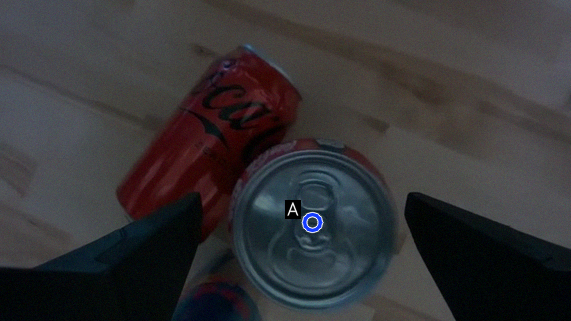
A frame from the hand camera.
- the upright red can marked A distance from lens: 9.7 cm.
